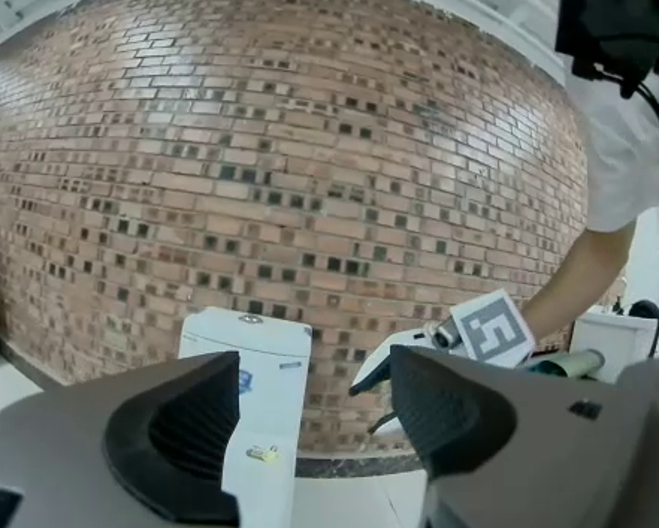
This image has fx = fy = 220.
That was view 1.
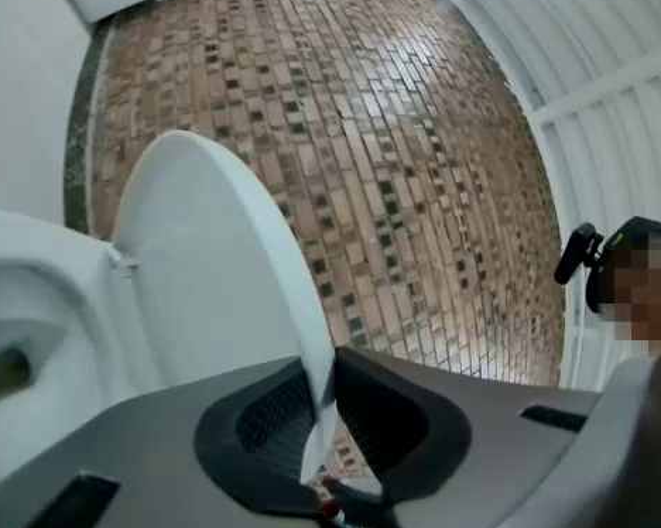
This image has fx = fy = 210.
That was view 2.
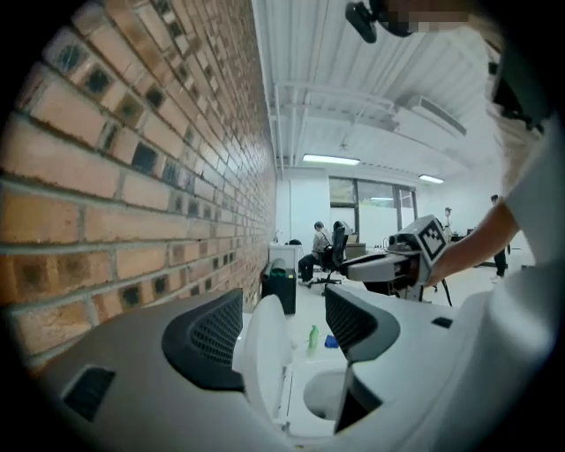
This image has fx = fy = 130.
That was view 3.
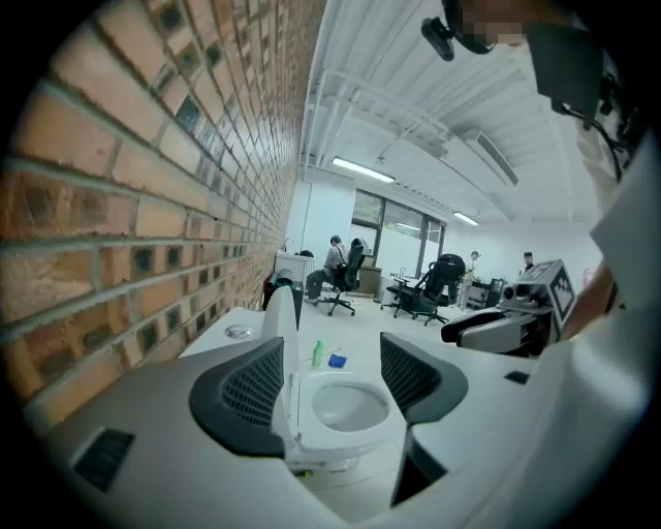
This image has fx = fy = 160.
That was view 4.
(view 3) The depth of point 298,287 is 232.7cm.
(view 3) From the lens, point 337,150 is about 280.1cm away.
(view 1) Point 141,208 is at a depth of 62.7cm.
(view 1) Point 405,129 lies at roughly 76.6cm from the camera.
